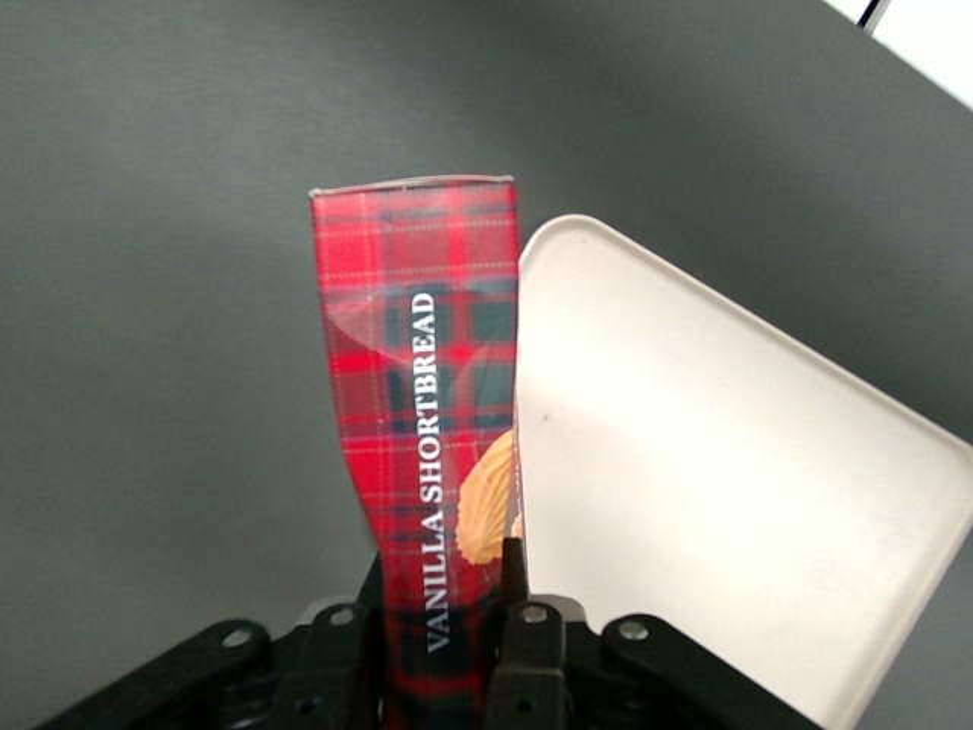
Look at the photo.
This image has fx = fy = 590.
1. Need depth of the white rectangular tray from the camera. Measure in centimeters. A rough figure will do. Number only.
41
